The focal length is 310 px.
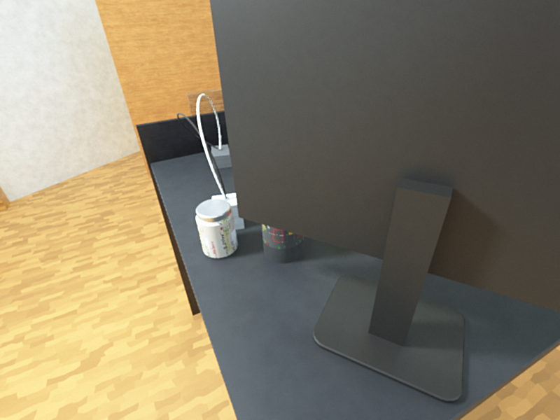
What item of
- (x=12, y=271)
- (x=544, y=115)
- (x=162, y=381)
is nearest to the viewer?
(x=544, y=115)

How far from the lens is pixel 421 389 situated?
42.3 cm

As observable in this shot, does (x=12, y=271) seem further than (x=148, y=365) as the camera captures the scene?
Yes

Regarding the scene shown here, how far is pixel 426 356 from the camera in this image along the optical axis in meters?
0.460

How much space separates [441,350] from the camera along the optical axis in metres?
0.468

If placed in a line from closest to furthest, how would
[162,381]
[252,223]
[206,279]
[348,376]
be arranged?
[348,376] → [206,279] → [252,223] → [162,381]

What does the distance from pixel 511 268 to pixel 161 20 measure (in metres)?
2.837

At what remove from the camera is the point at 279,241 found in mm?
620

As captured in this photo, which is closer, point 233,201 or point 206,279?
point 206,279

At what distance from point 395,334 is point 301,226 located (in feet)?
0.720

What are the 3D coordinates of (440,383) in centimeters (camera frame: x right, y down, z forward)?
(22.4, 24.2, 42.7)

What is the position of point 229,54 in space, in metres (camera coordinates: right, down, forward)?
(-0.064, -0.199, 0.393)

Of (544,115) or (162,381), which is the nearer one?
(544,115)

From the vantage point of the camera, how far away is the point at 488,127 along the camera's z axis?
0.301 m

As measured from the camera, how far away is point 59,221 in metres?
2.346

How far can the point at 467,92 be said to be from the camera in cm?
29.4

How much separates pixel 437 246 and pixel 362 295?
20.8 cm

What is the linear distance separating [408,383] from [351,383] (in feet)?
0.256

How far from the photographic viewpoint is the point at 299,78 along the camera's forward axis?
365 millimetres

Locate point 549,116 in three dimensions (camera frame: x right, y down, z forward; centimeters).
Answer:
(24.1, -8.4, 27.5)

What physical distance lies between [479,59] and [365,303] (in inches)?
15.96

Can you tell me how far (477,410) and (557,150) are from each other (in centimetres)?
130.3

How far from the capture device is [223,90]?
42.5cm
